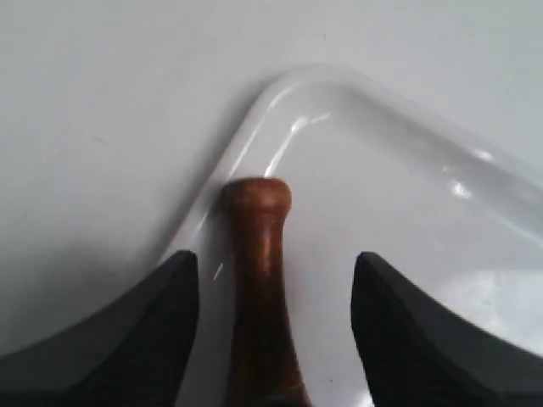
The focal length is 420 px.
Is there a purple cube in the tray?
No, there isn't
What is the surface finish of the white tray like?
Smooth and glossy
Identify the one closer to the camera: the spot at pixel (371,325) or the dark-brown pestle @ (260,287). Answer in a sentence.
For the spot at pixel (371,325) versus the dark-brown pestle @ (260,287), closer to the camera is the spot at pixel (371,325).
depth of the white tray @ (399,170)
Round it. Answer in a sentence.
In camera coordinates, the white tray @ (399,170) has a depth of 6 inches.
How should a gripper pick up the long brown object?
Grip across its narrow shaft
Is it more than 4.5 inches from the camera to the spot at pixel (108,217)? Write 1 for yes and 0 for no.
1
